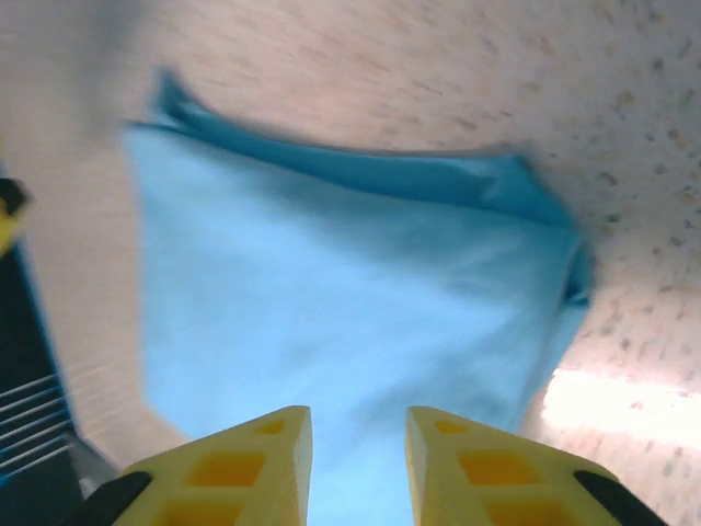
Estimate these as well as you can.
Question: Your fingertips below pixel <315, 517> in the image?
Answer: no

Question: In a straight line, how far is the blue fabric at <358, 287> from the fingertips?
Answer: 68 millimetres

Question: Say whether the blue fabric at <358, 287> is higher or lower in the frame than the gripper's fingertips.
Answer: higher

